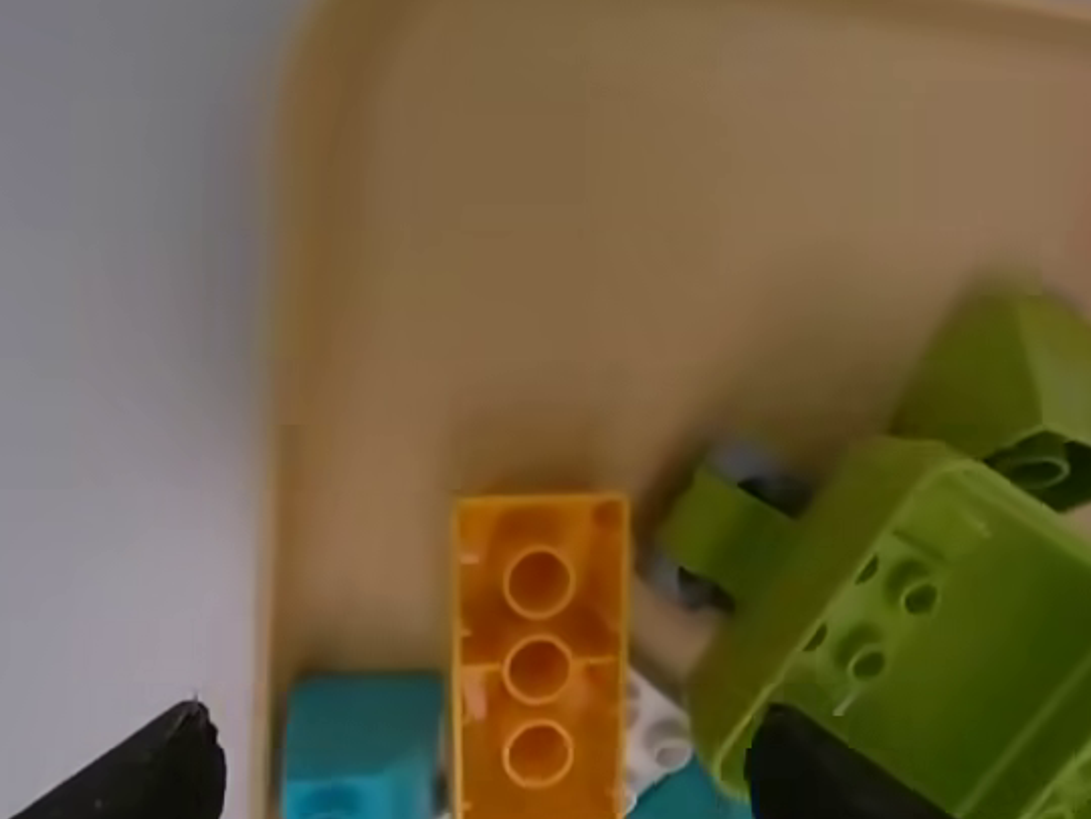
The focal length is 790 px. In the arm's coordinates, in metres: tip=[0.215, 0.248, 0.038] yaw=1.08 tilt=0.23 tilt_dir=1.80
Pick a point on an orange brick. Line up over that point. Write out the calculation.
Orange brick: at (538, 579)
Where the gripper would land: (422, 535)
Offset right in the image ≈ 0.020 m
Offset up in the image ≈ -0.003 m
Image right, in the arm's axes = (cos(yaw), sin(yaw)) = (cos(1.08), sin(1.08)) = (0.471, 0.882)
Image up, in the arm's axes = (-sin(yaw), cos(yaw)) = (-0.882, 0.471)
Move = offset right × image right + offset up × image up = 0.020 × (0.471, 0.882) + (-0.003) × (-0.882, 0.471) = (0.012, 0.016) m
Target = tip + move = (0.215, 0.248) + (0.012, 0.016) = (0.227, 0.264) m
Distance to move = √(0.012² + 0.016²) = 0.02000 m
Lined up to begin with (within 0.02 m)? 0.02000 ≥ 0.02, so no
